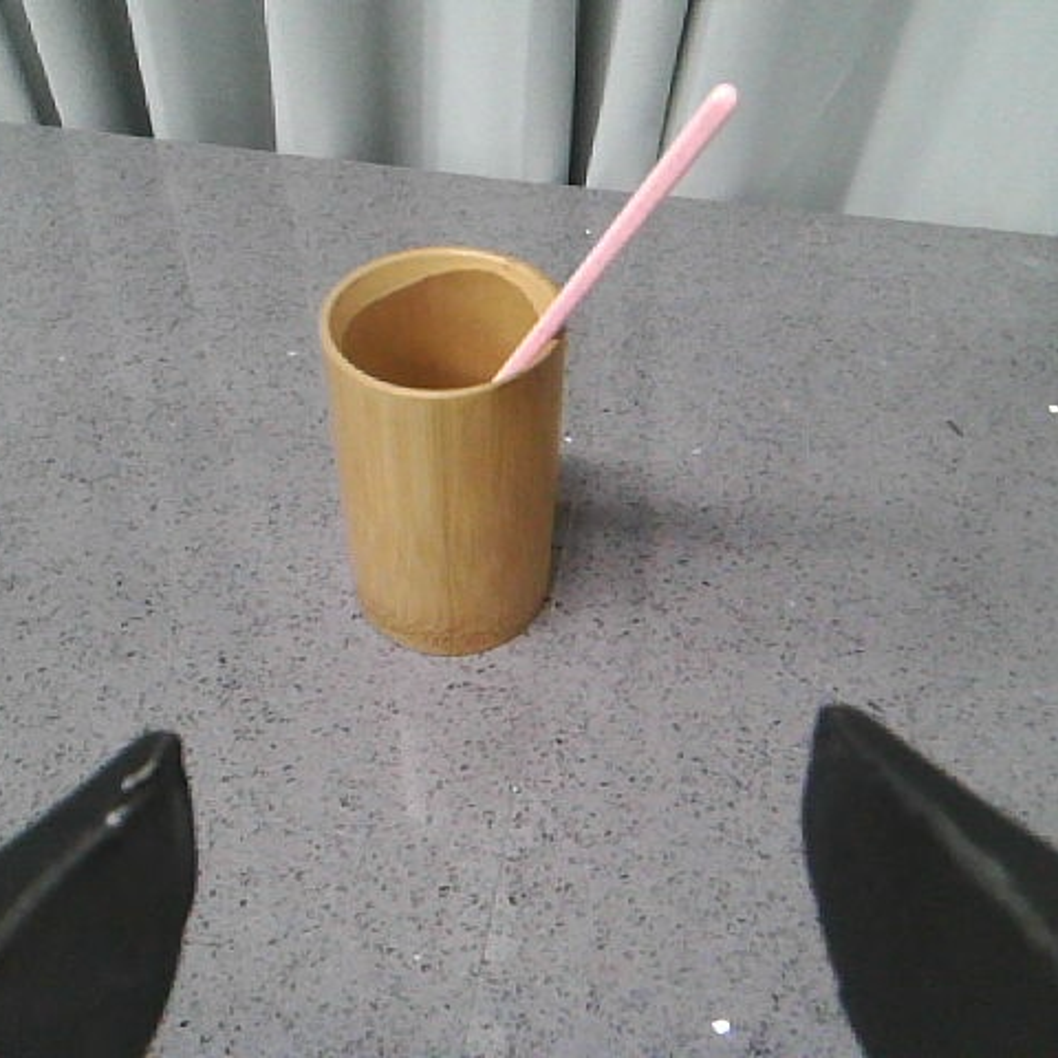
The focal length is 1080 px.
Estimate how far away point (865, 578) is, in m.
0.444
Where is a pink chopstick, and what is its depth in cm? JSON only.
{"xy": [715, 109], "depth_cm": 27.6}
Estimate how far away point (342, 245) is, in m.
0.617
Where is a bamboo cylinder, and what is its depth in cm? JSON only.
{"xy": [446, 452], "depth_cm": 33.3}
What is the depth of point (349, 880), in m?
0.348
